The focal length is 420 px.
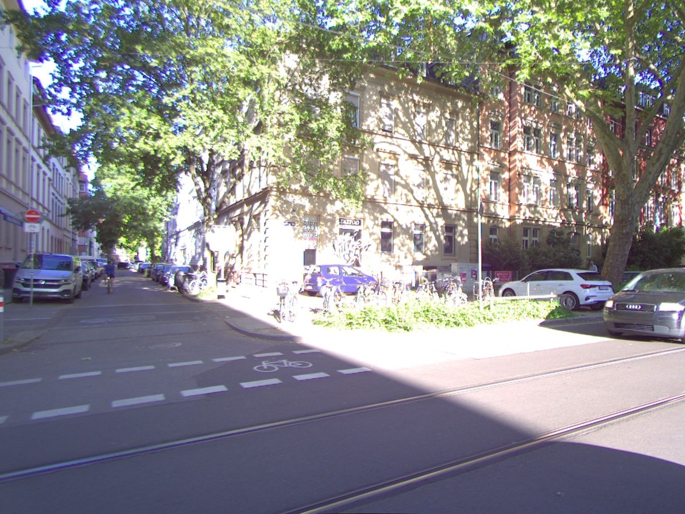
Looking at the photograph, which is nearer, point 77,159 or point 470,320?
point 470,320

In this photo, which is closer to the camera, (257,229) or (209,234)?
(209,234)

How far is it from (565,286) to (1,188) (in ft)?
93.0

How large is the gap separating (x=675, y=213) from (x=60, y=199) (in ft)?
214

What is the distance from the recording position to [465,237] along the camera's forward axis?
2765 cm

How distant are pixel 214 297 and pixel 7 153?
1780 centimetres

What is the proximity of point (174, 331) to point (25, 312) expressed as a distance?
6.38 m

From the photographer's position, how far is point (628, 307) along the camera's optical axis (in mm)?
8689

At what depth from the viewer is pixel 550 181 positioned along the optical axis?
31.6 m

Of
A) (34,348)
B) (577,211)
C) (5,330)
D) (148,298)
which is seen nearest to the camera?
(34,348)

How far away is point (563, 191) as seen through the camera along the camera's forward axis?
3150cm

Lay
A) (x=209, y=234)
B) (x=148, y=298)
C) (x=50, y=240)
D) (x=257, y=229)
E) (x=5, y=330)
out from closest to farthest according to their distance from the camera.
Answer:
(x=5, y=330)
(x=209, y=234)
(x=148, y=298)
(x=257, y=229)
(x=50, y=240)

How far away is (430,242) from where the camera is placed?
26.3 meters

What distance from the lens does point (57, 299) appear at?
18.6 meters

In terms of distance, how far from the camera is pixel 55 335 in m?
10.0

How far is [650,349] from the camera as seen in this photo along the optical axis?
7.21 meters

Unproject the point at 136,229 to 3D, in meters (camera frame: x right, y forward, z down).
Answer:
(-20.86, 44.29, -2.65)

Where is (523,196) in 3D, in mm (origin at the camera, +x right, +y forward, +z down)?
(13071, 29696, -4200)

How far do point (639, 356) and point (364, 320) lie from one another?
579 cm

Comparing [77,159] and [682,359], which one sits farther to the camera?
[77,159]

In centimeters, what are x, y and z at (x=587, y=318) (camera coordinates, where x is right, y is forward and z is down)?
(745, 1235, 178)

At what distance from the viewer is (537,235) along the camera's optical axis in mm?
30169

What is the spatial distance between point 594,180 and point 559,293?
27210 millimetres
